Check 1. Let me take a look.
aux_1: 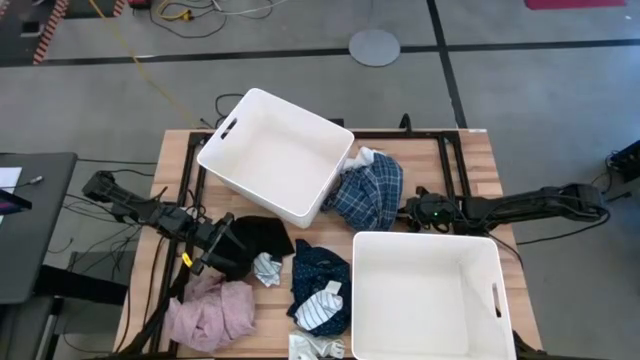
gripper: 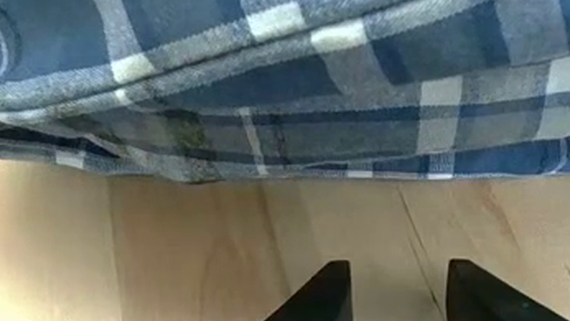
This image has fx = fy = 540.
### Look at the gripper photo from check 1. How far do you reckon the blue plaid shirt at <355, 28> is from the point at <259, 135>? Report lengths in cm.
4.1

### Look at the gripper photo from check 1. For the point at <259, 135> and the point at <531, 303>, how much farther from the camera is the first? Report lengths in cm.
2.5

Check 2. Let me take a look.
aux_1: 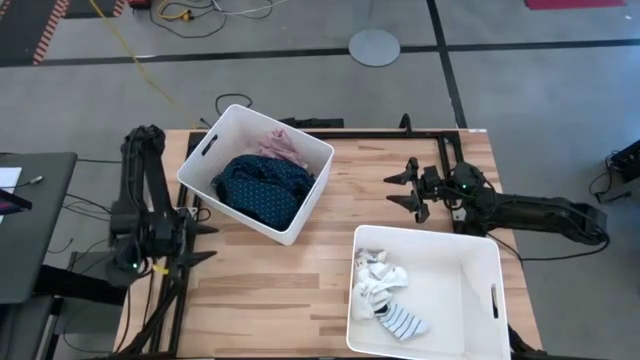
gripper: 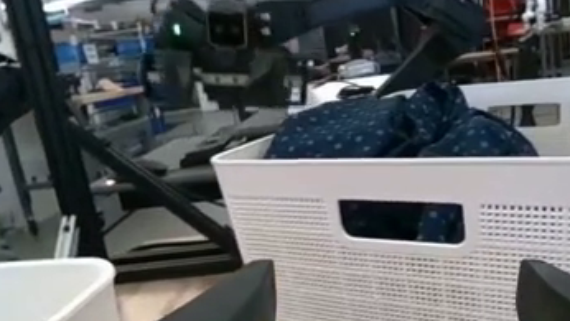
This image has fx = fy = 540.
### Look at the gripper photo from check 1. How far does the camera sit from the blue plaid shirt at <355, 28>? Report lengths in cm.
6.5

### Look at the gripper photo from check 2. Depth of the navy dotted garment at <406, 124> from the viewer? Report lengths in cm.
42.5

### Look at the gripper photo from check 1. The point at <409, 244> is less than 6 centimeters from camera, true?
No

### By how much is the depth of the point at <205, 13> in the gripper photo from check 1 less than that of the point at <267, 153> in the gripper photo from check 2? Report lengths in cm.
35.2

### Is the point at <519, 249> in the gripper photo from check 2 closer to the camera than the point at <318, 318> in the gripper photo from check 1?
No

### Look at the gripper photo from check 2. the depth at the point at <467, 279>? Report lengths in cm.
29.8

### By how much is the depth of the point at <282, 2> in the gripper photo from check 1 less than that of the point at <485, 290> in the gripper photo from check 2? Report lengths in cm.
22.7

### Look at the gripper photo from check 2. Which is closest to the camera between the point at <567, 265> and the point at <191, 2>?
point at <567, 265>

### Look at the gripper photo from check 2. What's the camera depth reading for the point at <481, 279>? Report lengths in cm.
29.2

